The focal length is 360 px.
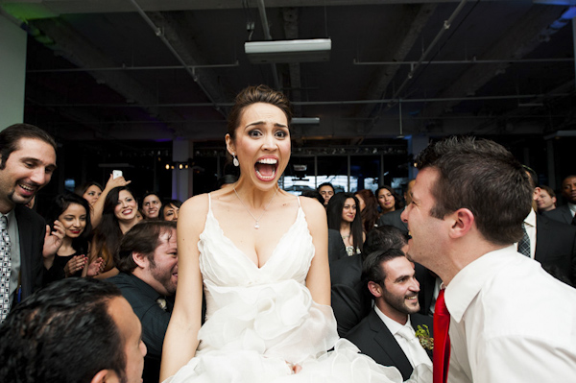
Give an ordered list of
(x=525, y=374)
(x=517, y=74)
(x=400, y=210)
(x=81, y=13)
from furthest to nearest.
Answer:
(x=517, y=74) > (x=81, y=13) > (x=400, y=210) > (x=525, y=374)

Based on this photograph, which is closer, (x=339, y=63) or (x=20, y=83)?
(x=20, y=83)

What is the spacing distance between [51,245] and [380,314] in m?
2.44

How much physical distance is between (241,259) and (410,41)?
222 inches

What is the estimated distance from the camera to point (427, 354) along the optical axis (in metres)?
2.23

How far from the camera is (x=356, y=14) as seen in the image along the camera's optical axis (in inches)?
225

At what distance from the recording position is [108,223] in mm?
3674

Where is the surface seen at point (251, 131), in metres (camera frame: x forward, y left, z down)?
(1.43, 0.14, -0.23)

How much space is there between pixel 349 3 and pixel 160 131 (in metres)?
9.09

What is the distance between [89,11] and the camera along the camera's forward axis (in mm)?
4707

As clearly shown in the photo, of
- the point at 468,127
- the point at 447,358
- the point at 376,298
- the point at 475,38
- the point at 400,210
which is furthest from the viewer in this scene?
the point at 468,127

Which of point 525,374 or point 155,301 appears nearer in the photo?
point 525,374

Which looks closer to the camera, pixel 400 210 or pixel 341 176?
pixel 400 210

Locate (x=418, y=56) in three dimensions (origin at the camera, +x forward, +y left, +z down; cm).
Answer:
(732, -261, -272)

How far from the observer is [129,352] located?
860 millimetres

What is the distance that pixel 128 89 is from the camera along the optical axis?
796 cm

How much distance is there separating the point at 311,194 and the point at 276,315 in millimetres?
3572

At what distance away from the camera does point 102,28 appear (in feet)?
20.0

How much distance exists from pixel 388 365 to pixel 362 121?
10.3 m

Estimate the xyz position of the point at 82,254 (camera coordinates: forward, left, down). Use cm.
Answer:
(328, 186, 57)

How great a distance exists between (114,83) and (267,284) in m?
7.45

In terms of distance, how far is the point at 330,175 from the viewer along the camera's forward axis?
45.6 ft

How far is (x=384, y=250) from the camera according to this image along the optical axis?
2598 mm
